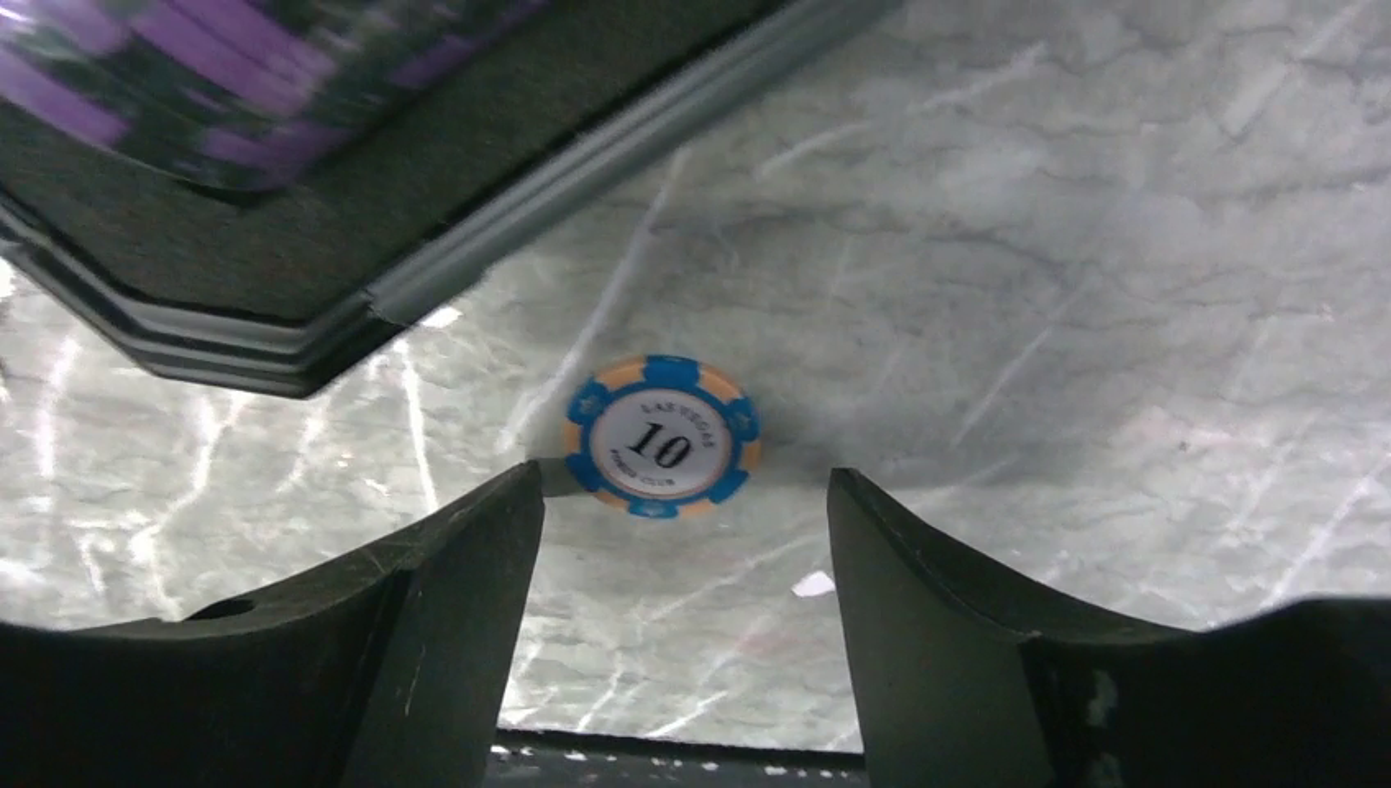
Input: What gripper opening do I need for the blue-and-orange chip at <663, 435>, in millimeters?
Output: Close to 40 mm.
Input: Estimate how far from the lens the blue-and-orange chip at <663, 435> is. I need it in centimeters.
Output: Estimated at 14.6 cm.
